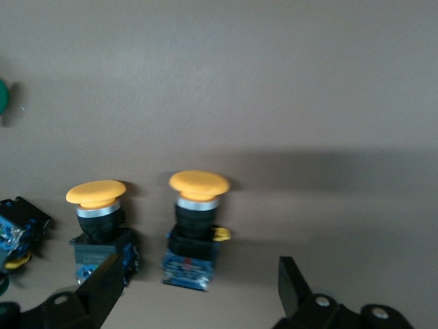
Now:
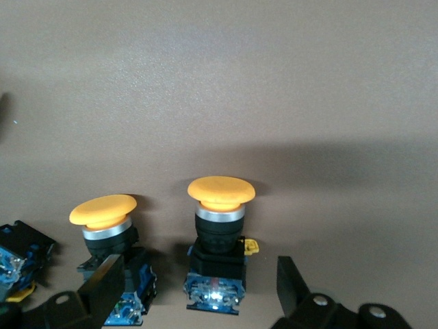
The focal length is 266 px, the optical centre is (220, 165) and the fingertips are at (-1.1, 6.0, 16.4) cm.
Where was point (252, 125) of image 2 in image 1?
[235, 128]
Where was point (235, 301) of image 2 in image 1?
[204, 279]
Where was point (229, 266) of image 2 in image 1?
[200, 249]
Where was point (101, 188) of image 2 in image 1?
[95, 174]
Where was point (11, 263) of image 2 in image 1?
[12, 233]
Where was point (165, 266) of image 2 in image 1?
[147, 246]
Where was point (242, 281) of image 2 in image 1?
[211, 263]
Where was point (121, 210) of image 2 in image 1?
[111, 194]
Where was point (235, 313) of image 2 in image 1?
[203, 290]
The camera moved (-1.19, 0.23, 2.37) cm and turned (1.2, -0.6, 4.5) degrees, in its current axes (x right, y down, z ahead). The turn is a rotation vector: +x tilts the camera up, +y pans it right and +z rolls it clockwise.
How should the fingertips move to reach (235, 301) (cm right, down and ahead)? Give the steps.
Same point in image 1: (204, 279)
Lens distortion: small
With the camera's turn undone = (204, 279) rotated by (-1.2, 0.6, -4.5) degrees = (216, 286)
Parallax in x = 216 - 235 = -19 px
Pixels from centre = 216 - 220 = -4 px
Depth = (focal length * move right - pixels from centre * move ahead) / parallax = (266 * (-1.19) - (-4) * 2.37) / (-19) = (-316.54 - (-9.48)) / (-19) = -307.06 / (-19) = 16.2 cm
Right of the camera = (x - centre x) * depth / focal length = (235 - 220) * 16.2 / 266 = 0.9 cm
Down from the camera = (y - centre y) * depth / focal length = (301 - 165) * 16.2 / 266 = 8.3 cm
From the fingertips = (right, down, depth) - fingertips = (0.9, 8.3, 16.2) - (-1.1, 6.0, 16.4) = (2.0, 2.3, -0.2) cm
Between the fingers? no
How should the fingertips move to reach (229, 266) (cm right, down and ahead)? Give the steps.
Same point in image 1: (200, 249)
Lens distortion: small
With the camera's turn undone = (200, 249) rotated by (-1.2, 0.6, -4.5) degrees = (210, 256)
Parallax in x = 210 - 229 = -19 px
Pixels from centre = 210 - 220 = -10 px
Depth = (focal length * move right - pixels from centre * move ahead) / parallax = (266 * (-1.19) - (-10) * 2.37) / (-19) = (-316.54 - (-23.7)) / (-19) = -292.84 / (-19) = 15.4 cm
Right of the camera = (x - centre x) * depth / focal length = (229 - 220) * 15.4 / 266 = 0.5 cm
Down from the camera = (y - centre y) * depth / focal length = (266 - 165) * 15.4 / 266 = 5.8 cm
From the fingertips = (right, down, depth) - fingertips = (0.5, 5.8, 15.4) - (-1.1, 6.0, 16.4) = (1.6, -0.2, -1.0) cm
Between the fingers? yes
